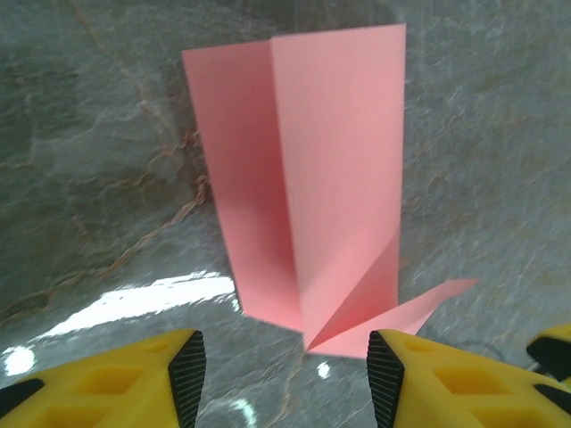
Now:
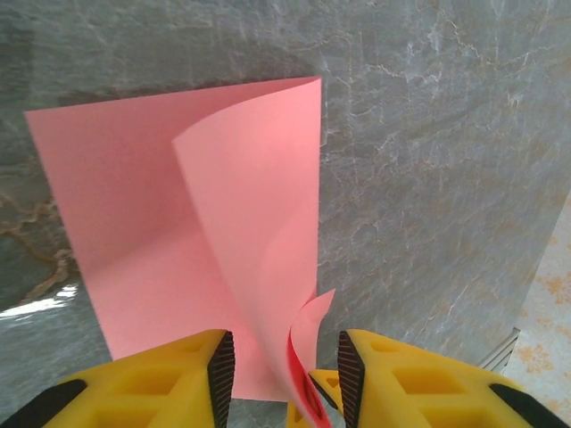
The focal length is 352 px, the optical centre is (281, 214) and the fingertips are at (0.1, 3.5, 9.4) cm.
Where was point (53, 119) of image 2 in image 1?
[199, 57]
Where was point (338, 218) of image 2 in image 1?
[414, 168]
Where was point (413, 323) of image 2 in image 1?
[484, 289]
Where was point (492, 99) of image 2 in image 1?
[551, 54]
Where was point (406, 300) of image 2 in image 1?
[476, 262]
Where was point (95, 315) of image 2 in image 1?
[223, 239]
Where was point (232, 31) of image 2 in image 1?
out of view
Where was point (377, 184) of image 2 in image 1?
[448, 136]
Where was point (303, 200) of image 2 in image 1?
[385, 146]
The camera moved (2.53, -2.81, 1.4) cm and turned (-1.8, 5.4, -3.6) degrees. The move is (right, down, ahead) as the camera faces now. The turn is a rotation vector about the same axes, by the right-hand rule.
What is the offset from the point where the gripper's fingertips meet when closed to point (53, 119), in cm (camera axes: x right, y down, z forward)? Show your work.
Same point in image 1: (199, 57)
Lens distortion: small
With the camera's turn undone = (199, 57) rotated by (1.8, -5.4, 3.6) degrees = (173, 33)
Disparity in x = 173 - 53 = 120 px
Pixels from centre = 173 - 281 = -108 px
Depth = (focal length * move right - pixels from centre * move ahead) / disparity = (352 * 2.53 - (-108) * 1.4) / 120 = (890.56 - (-151.2)) / 120 = 1041.76 / 120 = 8.7 cm
Right of the camera = (x - centre x) * depth / focal length = (53 - 281) * 8.7 / 352 = -5.6 cm
Down from the camera = (y - centre y) * depth / focal length = (119 - 214) * 8.7 / 352 = -2.3 cm
From the fingertips = (right, down, depth) - fingertips = (-5.6, -2.3, 8.7) - (0.1, 3.5, 9.4) = (-5.7, -5.8, -0.7) cm
Between the fingers? no
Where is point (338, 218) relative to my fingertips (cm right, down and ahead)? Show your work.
Same point in image 1: (414, 168)
Lens distortion: small
With the camera's turn undone = (414, 168) rotated by (1.8, -5.4, 3.6) degrees = (381, 166)
Disparity in y = 166 - 218 = -52 px
Pixels from centre = 166 - 214 = -48 px
Depth = (focal length * move down - pixels from centre * move ahead) / disparity = (352 * (-2.81) - (-48) * 1.4) / (-52) = (-989.12 - (-67.2)) / (-52) = -921.92 / (-52) = 17.7 cm
Right of the camera = (x - centre x) * depth / focal length = (338 - 281) * 17.7 / 352 = 2.9 cm
Down from the camera = (y - centre y) * depth / focal length = (218 - 214) * 17.7 / 352 = 0.2 cm
From the fingertips = (right, down, depth) - fingertips = (2.9, 0.2, 17.7) - (0.1, 3.5, 9.4) = (2.8, -3.3, 8.3) cm
Between the fingers? no
